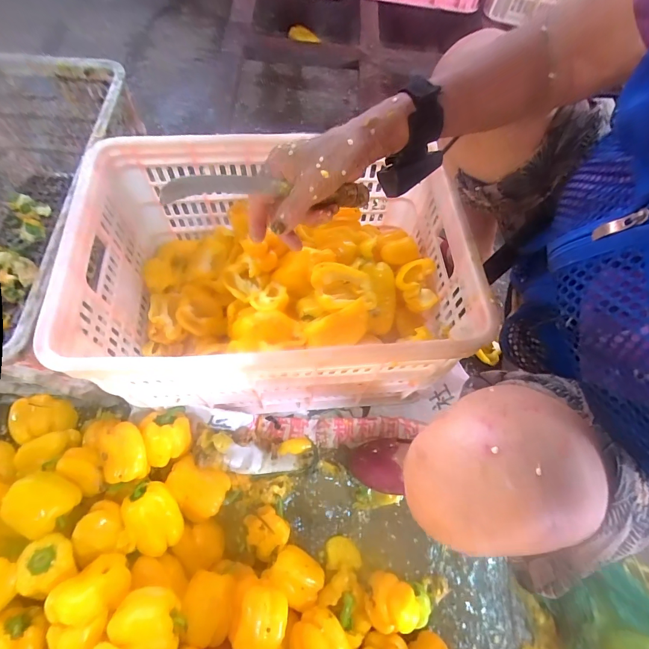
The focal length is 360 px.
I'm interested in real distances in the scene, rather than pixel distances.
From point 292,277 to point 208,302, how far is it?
17.5 centimetres

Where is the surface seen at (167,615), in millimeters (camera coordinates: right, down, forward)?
(-179, 331, 412)

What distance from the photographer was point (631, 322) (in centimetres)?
20.8

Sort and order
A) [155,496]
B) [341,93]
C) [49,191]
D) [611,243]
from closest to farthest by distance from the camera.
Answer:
[611,243] < [155,496] < [49,191] < [341,93]

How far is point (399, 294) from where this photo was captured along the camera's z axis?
595mm

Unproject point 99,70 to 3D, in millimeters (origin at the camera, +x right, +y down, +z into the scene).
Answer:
(-381, -429, 613)

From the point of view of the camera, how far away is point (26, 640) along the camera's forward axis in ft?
1.470

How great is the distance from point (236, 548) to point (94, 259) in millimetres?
508

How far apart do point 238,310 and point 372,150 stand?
13.07 inches

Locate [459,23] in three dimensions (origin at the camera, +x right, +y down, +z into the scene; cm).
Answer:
(38.0, -84.7, 101.9)

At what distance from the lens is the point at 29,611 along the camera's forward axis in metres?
0.476

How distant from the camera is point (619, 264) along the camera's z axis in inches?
8.55

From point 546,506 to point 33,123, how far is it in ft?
3.212

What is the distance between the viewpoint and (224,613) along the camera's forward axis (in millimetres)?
468

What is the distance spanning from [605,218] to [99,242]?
2.021ft

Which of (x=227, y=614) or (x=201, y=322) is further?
(x=201, y=322)

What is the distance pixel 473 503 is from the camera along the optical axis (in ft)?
0.688

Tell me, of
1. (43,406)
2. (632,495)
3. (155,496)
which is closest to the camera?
(632,495)

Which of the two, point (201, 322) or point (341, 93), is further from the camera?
point (341, 93)

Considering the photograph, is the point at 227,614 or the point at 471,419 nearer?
the point at 471,419

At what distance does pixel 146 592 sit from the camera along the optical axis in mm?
434

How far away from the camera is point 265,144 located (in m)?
0.540

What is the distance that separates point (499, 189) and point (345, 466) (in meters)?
0.484
